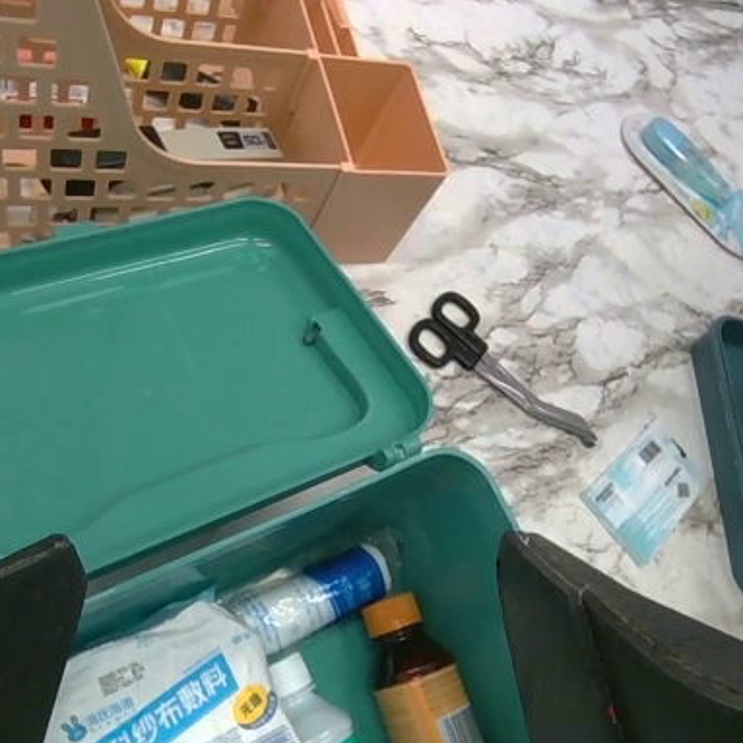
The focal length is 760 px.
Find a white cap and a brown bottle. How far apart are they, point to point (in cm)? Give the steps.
White cap: pixel (290, 676), depth ~ 35.1 cm
Brown bottle: pixel (419, 691), depth ~ 36.4 cm
Offset in the image plane ~ 6.3 cm
Depth offset = 36.4 - 35.1 = 1.3 cm
Straight-line distance = sqrt(offset in the image plane**2 + depth offset**2) = sqrt(6.3**2 + 1.3**2) = 6.4 cm
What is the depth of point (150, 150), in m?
0.358
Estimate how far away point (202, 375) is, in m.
0.344
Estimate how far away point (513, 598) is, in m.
0.141
